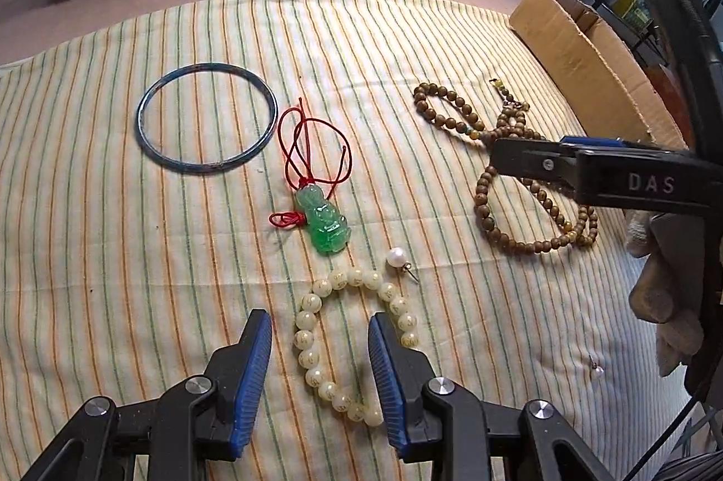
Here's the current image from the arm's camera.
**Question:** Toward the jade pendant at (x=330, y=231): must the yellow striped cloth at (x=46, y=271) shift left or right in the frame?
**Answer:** right

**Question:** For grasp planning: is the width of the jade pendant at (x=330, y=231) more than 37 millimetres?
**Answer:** nope

